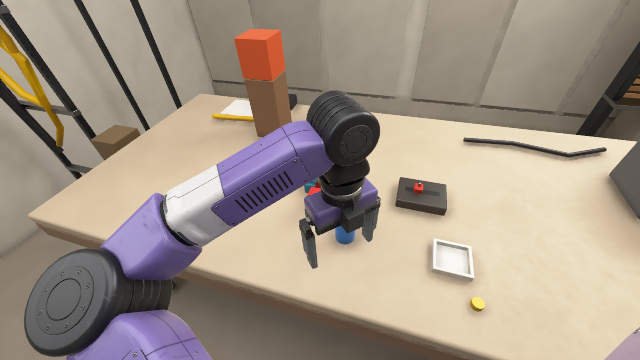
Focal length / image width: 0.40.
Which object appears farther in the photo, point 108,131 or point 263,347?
point 108,131

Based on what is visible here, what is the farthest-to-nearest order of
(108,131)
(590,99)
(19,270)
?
(590,99) → (19,270) → (108,131)

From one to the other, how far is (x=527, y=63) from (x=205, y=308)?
310.8cm

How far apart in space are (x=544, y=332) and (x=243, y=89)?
352.7cm

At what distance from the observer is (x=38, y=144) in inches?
77.11

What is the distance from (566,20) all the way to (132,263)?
3070mm

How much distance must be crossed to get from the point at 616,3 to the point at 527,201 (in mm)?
2166

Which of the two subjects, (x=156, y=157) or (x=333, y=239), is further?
(x=156, y=157)

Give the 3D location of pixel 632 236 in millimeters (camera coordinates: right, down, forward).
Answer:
(983, 178, 855)

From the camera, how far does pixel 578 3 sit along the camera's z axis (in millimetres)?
2017

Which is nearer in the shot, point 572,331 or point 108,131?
point 572,331

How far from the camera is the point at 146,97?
106.42 inches

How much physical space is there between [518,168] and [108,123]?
3004 millimetres

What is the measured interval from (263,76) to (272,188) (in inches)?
37.41

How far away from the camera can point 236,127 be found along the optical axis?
4.779ft

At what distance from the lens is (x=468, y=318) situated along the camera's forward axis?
69.9cm

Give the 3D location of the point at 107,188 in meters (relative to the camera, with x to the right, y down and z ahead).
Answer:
(-0.889, 0.036, 1.138)

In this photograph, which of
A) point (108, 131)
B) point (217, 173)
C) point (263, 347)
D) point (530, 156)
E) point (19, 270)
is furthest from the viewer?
point (19, 270)

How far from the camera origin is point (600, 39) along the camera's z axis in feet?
7.047

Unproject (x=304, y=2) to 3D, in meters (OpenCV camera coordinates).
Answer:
(-0.147, -1.681, 2.576)

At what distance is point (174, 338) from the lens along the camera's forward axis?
0.915 feet

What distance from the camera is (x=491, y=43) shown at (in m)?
2.339

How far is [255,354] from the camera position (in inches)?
53.76
